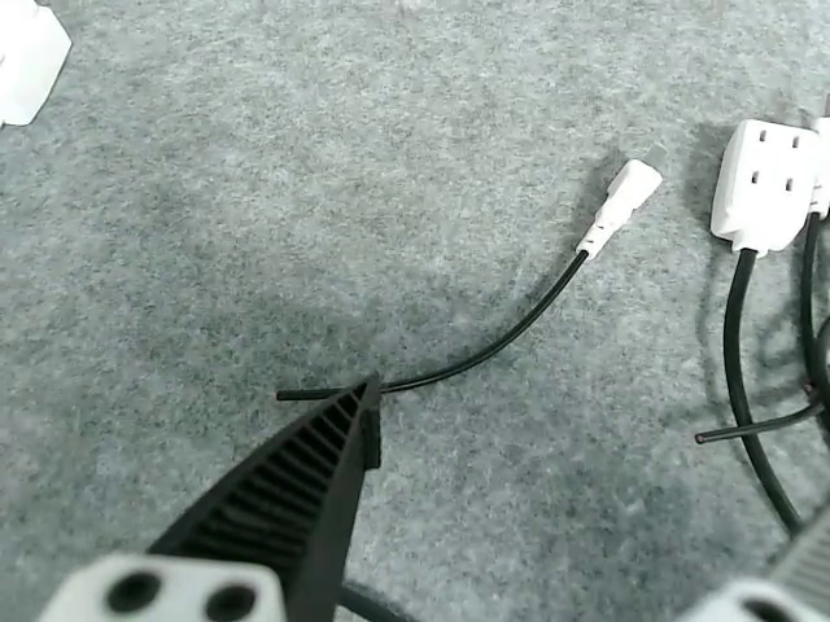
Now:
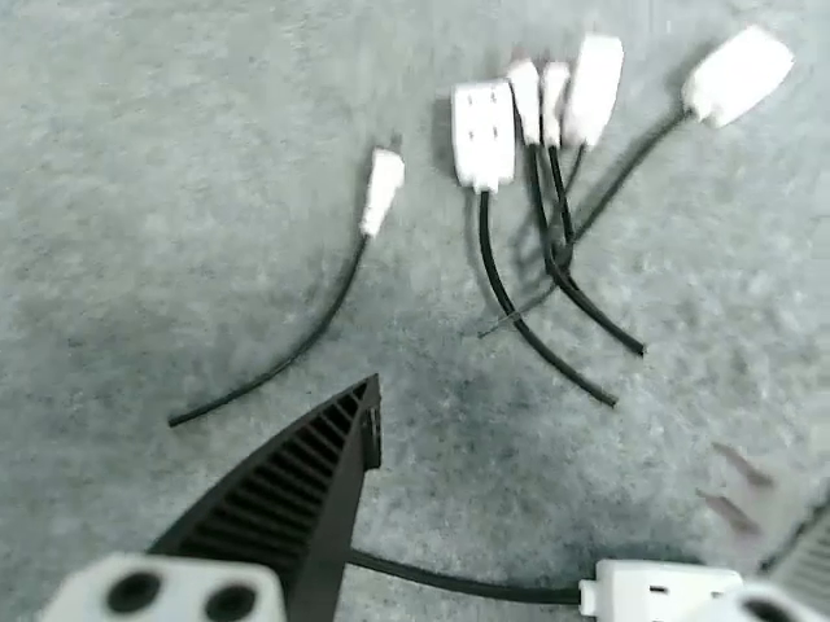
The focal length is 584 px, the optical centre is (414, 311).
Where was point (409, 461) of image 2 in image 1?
[557, 565]
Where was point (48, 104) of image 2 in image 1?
out of view
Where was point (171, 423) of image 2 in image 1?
[279, 396]
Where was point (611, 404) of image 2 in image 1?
out of view
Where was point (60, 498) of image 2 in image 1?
[118, 434]
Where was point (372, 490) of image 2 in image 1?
[499, 582]
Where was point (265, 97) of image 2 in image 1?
[503, 54]
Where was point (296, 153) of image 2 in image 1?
[521, 129]
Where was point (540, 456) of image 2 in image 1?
out of view
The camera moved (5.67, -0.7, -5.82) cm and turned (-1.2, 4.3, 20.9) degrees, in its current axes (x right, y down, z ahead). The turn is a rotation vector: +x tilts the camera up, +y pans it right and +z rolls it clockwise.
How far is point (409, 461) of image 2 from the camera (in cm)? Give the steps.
Same point in image 1: (557, 565)
Lens distortion: small
With the camera's turn undone = (557, 565) rotated by (1.2, -4.3, -20.9) degrees = (587, 488)
Disparity in x = 587 − 409 = 178 px
Pixels from centre = 587 − 414 = 173 px
Depth = (focal length × move right − pixels from centre × move ahead) / disparity = (584 × 5.67 − 173 × (-5.82)) / 178 = (3311.28 − (-1006.86)) / 178 = 4318.14 / 178 = 24.3 cm
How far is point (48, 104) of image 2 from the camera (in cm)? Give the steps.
Same point in image 1: out of view, so can't triangulate
Depth ≈ 32.0 cm
